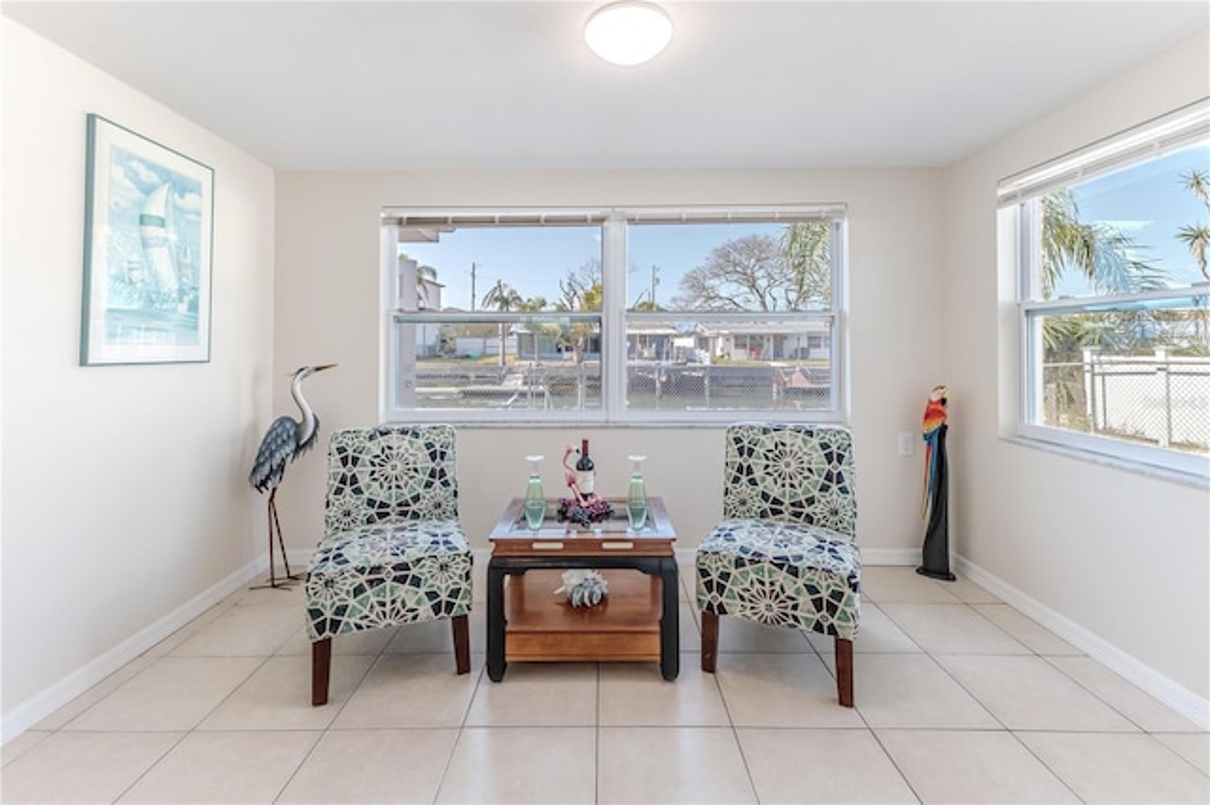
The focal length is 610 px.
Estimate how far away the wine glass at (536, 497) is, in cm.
258.0
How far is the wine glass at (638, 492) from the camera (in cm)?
257.0
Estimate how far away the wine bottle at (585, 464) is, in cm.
274.0
